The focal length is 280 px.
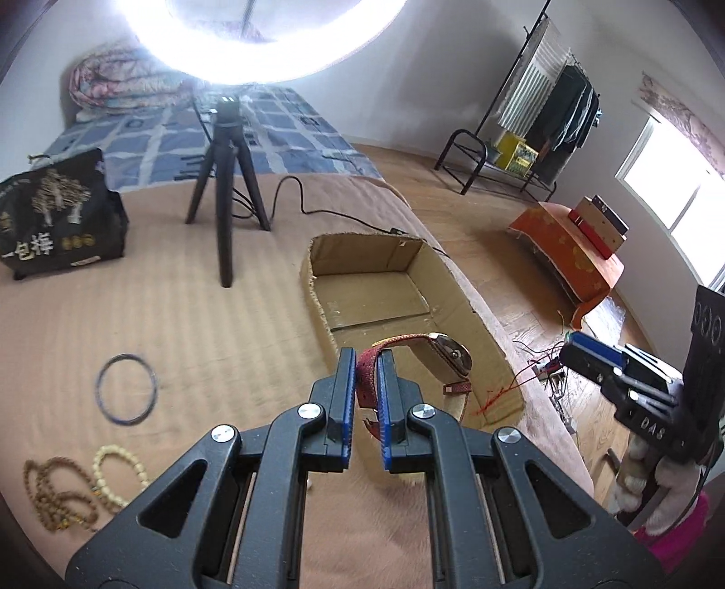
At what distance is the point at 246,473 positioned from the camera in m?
0.063

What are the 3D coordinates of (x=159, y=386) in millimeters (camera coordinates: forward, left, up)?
(193, 186, -91)

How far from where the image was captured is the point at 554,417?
1.060 feet

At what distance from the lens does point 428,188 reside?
1.539 metres

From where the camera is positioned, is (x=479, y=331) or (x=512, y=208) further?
(x=512, y=208)

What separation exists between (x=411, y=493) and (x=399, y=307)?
0.221 meters

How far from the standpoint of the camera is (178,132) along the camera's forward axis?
0.521 meters

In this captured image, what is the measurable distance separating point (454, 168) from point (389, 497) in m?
2.227

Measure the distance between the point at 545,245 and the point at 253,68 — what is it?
162.7 centimetres

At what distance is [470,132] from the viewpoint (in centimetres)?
149.5

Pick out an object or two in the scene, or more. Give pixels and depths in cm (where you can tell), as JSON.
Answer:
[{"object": "watch", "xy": [446, 357], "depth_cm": 12.9}, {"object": "blanket", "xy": [203, 317], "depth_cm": 25.7}, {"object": "beads", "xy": [58, 490]}]

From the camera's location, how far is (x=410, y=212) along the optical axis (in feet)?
1.848

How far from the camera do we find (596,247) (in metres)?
1.291

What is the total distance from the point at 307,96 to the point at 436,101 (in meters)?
0.916

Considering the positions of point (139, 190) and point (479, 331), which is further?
point (139, 190)

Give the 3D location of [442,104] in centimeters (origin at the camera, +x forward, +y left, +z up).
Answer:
(163.5, -56.3, 130.3)

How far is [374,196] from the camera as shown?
53.2cm

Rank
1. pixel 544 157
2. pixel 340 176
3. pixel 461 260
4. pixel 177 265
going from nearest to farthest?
pixel 177 265 < pixel 340 176 < pixel 461 260 < pixel 544 157
